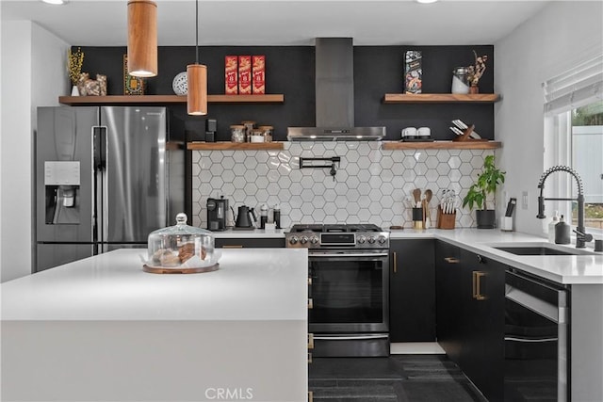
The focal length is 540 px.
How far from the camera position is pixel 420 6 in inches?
146

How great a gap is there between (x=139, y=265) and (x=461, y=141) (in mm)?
3081

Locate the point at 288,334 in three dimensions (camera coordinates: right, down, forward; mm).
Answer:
(-31, 331, 1346)

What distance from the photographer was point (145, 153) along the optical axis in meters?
4.10

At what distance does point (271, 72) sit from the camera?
4.77 meters

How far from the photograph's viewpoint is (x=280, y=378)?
1365mm

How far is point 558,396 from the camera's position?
6.89 feet

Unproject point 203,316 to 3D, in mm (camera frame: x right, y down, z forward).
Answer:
(-246, 293, 1372)

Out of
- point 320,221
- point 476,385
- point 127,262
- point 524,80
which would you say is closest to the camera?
point 127,262

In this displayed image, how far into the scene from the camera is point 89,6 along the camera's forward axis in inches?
147

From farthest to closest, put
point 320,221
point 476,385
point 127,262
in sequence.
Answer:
point 320,221 → point 476,385 → point 127,262

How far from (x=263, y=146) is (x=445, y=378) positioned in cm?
227

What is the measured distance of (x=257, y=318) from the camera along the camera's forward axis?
135cm

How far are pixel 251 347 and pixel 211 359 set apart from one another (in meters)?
0.11

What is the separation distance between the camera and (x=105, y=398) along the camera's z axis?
1.37 m

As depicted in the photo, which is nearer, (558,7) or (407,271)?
(558,7)

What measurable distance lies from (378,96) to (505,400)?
9.34 ft

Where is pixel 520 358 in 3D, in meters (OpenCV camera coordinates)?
(1.01, 0.72, 2.50)

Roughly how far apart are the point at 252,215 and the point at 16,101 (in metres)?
2.02

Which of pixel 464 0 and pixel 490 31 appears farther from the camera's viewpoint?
pixel 490 31

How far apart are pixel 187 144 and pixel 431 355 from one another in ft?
8.56

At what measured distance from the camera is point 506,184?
4.45 meters

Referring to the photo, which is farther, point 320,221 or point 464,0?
point 320,221
